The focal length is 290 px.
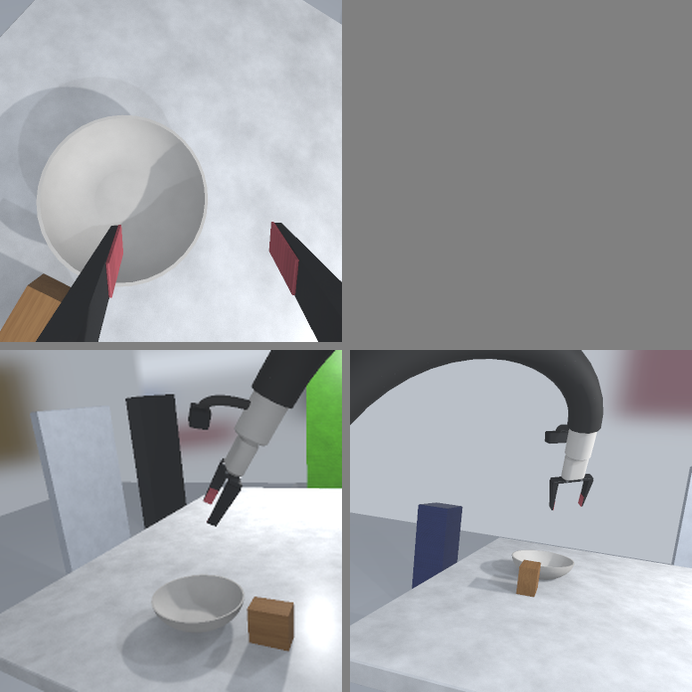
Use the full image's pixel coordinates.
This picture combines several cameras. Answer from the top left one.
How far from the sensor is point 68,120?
314mm

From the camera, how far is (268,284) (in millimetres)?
327

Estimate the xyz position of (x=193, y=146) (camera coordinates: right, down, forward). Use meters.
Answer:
(0.026, -0.029, 0.338)

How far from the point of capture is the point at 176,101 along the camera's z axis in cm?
34.3

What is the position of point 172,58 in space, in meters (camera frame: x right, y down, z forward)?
(0.002, -0.141, 0.352)

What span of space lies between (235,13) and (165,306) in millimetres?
371

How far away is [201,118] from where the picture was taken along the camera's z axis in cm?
34.6

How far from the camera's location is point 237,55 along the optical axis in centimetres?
37.2

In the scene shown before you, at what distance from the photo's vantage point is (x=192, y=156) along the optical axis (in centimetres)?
29.0

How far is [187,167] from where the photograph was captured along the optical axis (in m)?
0.303

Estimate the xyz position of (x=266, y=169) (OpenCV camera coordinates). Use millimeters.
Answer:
(115, -3, 351)

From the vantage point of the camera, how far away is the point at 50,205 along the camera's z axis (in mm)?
270

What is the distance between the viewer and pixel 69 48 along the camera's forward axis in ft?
1.077
